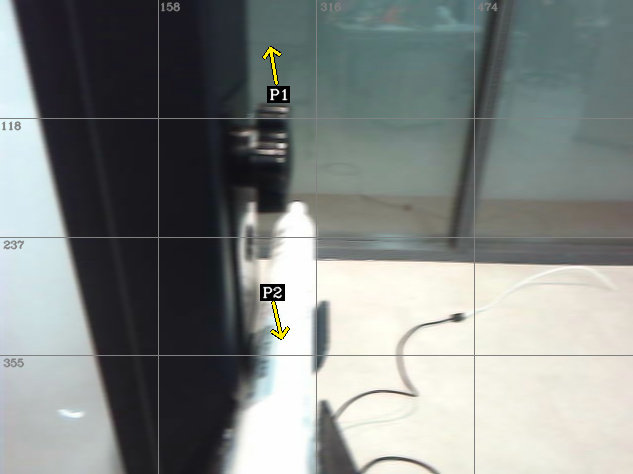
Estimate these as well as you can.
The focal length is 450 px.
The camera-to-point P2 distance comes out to 11 cm.
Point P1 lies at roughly 141 cm from the camera.
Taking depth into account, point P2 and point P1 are 144 cm apart.
